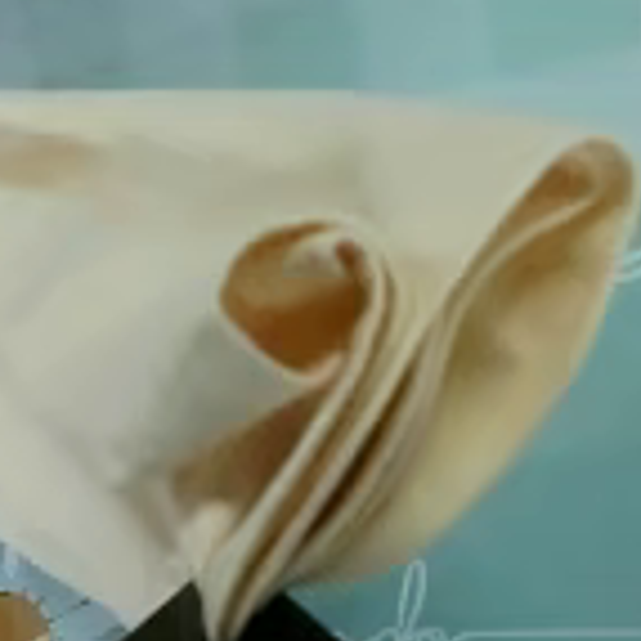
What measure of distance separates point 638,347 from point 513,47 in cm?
9.5

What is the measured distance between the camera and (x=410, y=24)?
1.055 ft

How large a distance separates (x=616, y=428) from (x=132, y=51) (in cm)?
20.1

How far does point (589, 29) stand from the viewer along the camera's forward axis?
305mm

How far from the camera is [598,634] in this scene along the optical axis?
1.093 feet

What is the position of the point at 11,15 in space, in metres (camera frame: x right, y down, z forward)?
(-0.111, -0.110, 0.370)

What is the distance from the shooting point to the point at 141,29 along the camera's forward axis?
353 millimetres

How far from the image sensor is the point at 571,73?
307mm

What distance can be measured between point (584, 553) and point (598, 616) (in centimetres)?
2.1

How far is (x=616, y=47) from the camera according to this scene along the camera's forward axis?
0.303 metres

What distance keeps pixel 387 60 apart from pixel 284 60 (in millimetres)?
34

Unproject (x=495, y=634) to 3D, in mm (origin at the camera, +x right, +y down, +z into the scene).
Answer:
(58, 105, 343)

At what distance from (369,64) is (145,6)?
8.2 cm

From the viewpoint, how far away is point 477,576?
34.3 cm

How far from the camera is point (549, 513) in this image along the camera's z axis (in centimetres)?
33.3

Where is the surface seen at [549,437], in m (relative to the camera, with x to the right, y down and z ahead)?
(0.071, 0.037, 0.329)

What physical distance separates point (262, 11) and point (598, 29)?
0.337 feet

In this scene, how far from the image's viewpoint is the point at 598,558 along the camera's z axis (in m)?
0.330
